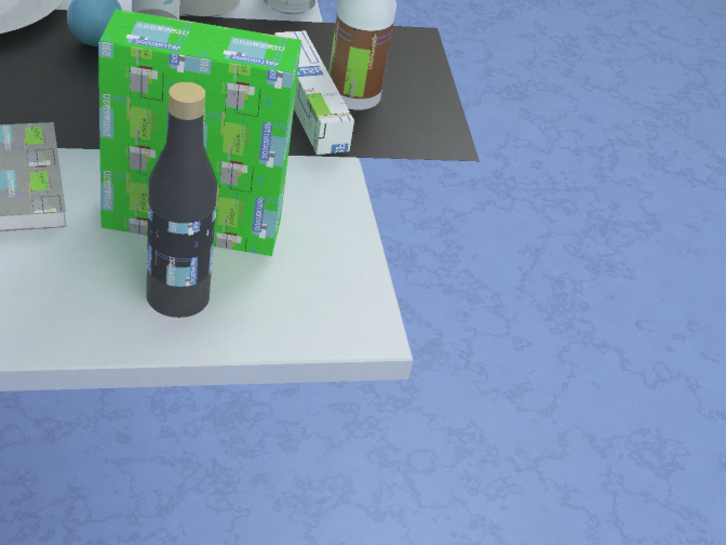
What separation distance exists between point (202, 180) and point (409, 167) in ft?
5.687

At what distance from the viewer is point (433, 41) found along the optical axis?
155.4 cm

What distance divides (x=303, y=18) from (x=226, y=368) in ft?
2.034

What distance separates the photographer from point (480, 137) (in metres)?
2.866

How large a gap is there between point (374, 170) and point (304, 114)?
135.4 centimetres

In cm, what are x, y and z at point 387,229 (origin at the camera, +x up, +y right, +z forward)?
(9.0, 5.1, 256.7)

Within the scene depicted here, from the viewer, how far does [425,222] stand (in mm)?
2603

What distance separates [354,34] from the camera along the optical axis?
4.435ft

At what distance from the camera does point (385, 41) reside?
1.369m

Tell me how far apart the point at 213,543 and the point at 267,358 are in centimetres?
90.9

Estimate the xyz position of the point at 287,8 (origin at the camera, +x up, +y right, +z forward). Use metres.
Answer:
(0.338, -0.096, 1.546)

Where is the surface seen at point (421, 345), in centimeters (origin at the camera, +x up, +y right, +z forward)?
(-14.0, 11.3, 232.3)

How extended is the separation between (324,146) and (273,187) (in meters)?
0.201

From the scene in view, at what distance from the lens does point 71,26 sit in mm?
1410

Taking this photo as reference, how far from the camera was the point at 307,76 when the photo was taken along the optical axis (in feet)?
4.516

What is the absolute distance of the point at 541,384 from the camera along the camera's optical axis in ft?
7.513

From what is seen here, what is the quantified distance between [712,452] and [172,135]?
1.514 meters

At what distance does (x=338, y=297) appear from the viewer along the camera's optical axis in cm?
117.5
